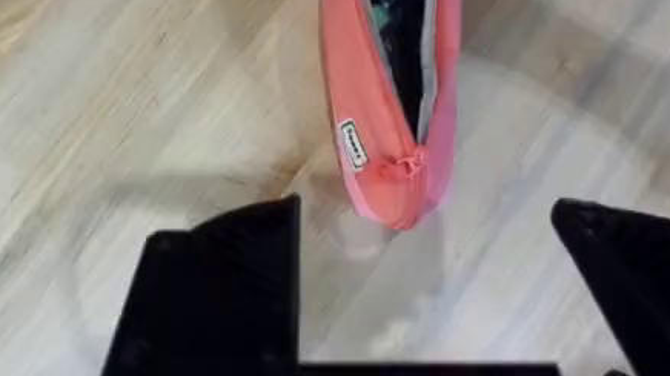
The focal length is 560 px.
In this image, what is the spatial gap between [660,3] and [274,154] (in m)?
0.355

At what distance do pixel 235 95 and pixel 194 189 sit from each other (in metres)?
0.079

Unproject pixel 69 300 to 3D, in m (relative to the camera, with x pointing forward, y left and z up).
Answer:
(0.396, 0.191, -0.081)

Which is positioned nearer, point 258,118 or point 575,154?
point 258,118

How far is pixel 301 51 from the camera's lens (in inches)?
17.16

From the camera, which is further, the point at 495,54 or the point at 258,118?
the point at 495,54

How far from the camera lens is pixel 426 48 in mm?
357

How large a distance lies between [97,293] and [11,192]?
0.318 feet

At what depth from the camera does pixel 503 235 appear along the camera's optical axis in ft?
1.485

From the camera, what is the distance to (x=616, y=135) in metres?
0.474

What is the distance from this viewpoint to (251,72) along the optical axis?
42.8cm

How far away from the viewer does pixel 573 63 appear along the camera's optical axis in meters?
0.472

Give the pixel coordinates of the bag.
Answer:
(391, 54)

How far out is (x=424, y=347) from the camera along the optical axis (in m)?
0.436

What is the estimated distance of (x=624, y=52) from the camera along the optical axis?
48.0cm

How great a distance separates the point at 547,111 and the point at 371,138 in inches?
6.95

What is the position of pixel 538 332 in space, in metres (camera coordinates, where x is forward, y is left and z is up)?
(0.452, -0.158, -0.112)

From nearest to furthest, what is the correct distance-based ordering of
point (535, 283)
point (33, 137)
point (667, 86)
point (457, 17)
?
point (457, 17)
point (33, 137)
point (535, 283)
point (667, 86)
